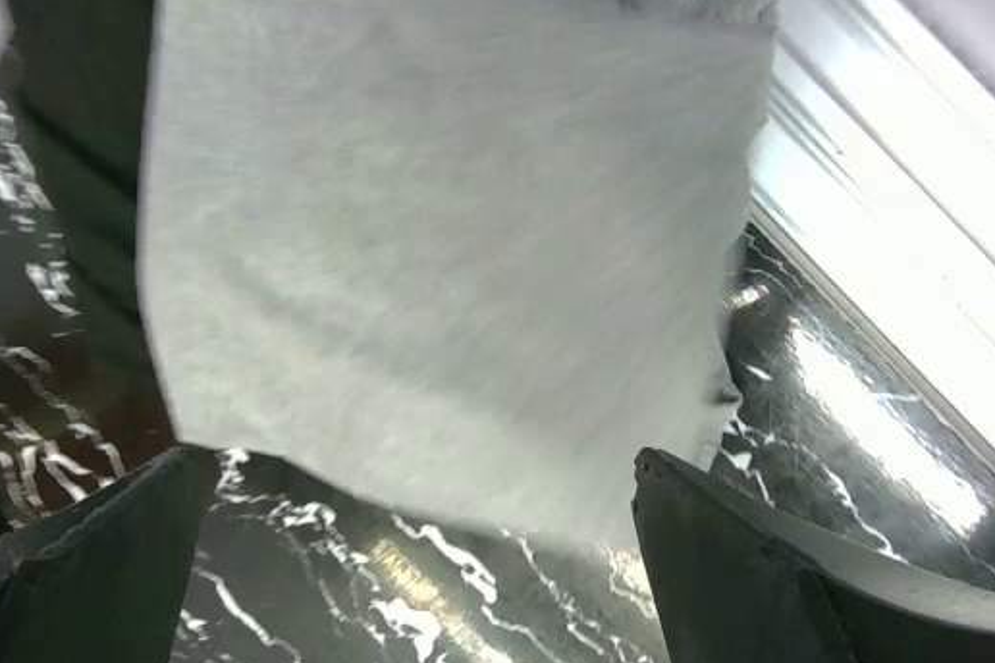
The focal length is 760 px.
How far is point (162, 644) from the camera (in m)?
0.129
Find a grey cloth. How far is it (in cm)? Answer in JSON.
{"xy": [446, 193], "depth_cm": 28.9}
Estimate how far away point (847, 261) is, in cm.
27.6
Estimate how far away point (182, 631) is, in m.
0.471
